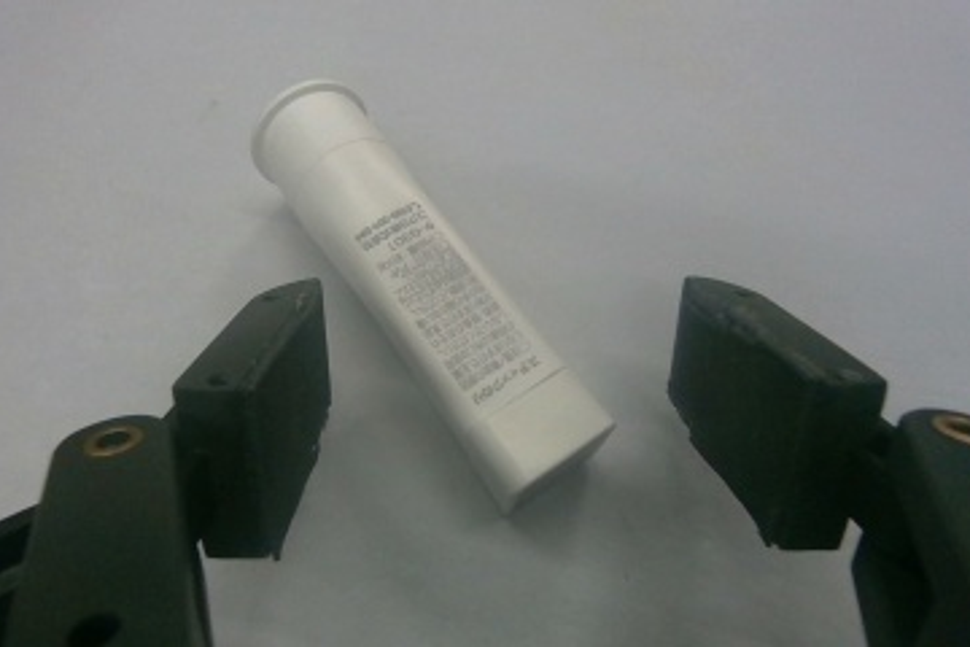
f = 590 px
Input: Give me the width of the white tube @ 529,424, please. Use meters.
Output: Approx. 0.019 m
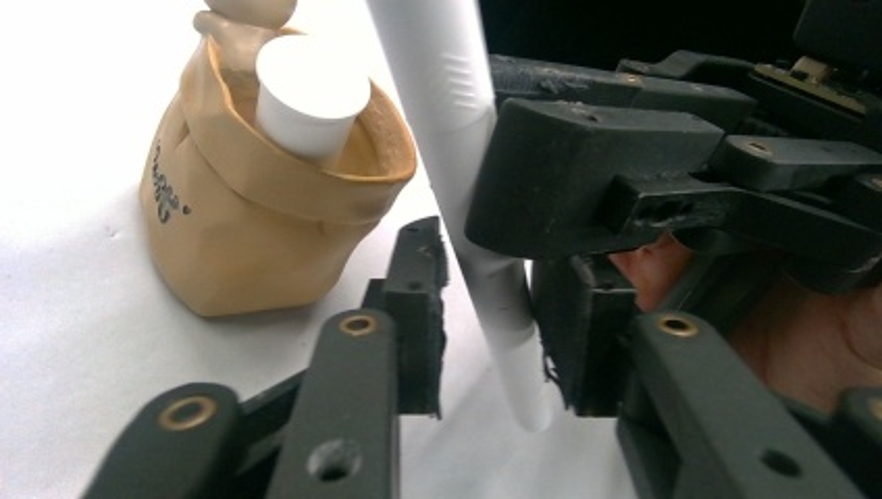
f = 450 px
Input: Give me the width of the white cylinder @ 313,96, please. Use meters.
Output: Approx. 0.024 m
